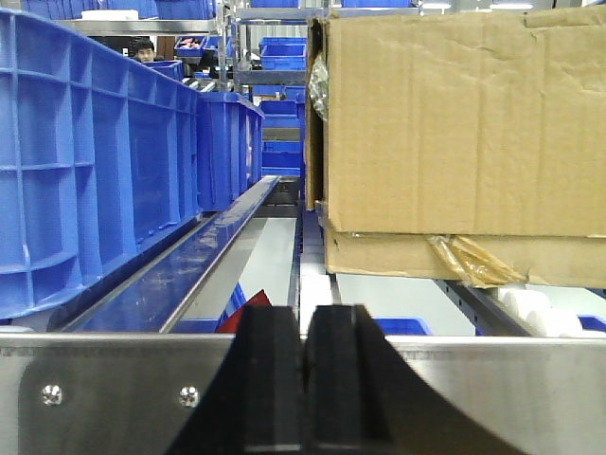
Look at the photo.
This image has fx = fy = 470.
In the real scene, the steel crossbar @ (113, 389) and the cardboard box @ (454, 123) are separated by 26.9 cm, point to point.
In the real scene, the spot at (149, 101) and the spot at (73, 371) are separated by 29.3 cm, point to point.
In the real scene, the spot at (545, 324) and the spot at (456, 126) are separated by 14.2 cm, point to point.
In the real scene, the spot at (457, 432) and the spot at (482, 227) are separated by 29.2 cm, point to point.
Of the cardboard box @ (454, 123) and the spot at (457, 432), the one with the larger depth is the cardboard box @ (454, 123).
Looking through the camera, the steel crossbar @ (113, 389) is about 17.8 cm away.
